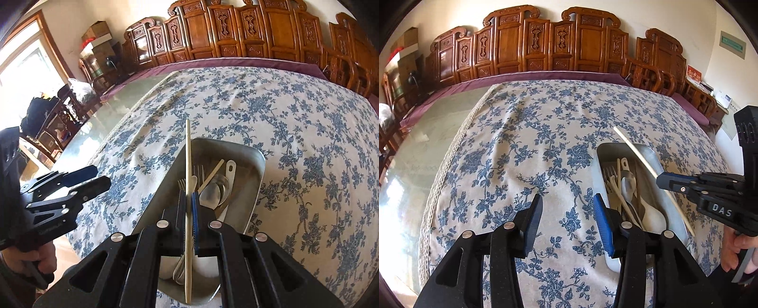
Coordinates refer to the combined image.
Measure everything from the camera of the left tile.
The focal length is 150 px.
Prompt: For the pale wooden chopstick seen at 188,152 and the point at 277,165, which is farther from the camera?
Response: point at 277,165

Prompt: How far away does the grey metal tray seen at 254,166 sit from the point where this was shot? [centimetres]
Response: 20.0

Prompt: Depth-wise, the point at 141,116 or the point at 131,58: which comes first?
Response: point at 141,116

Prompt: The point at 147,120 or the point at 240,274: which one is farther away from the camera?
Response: point at 147,120

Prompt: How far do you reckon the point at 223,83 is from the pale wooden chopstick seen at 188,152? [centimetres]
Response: 38.5

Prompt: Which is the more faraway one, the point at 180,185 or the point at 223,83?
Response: point at 223,83

